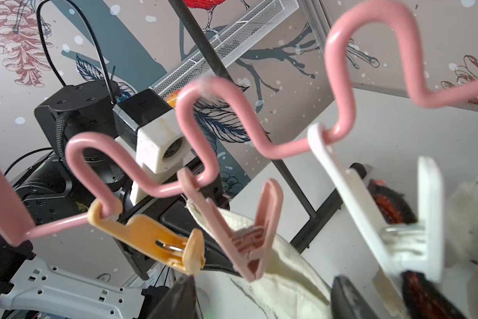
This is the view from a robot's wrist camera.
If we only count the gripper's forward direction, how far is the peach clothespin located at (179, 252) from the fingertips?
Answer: 78 mm.
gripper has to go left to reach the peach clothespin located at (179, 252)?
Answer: Yes.
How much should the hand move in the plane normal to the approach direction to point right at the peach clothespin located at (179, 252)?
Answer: 62 mm to the left, then 74 mm down.
